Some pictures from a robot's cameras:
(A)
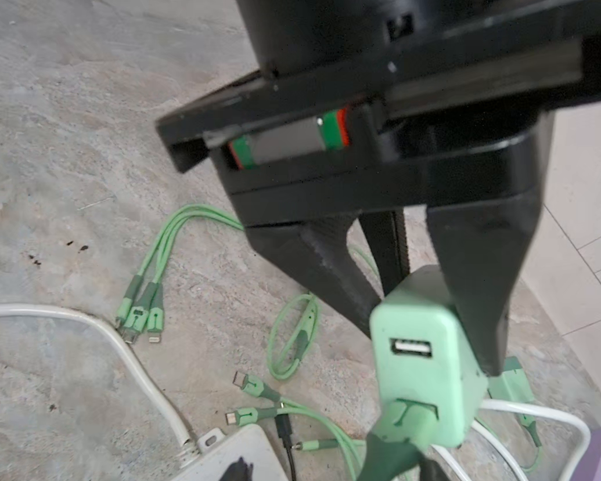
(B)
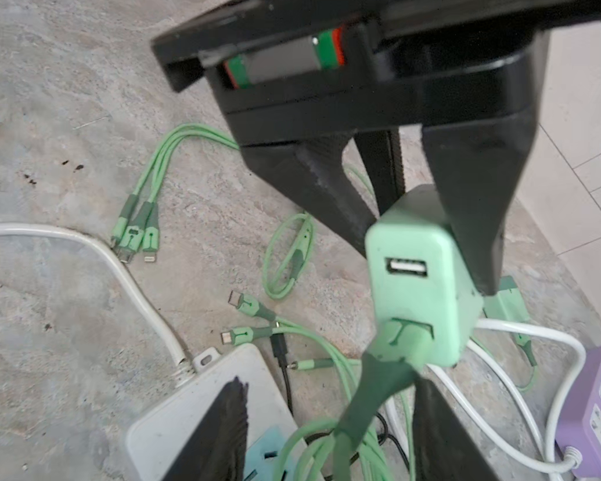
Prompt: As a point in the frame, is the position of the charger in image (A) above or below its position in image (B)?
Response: below

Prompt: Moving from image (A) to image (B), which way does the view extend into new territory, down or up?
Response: down

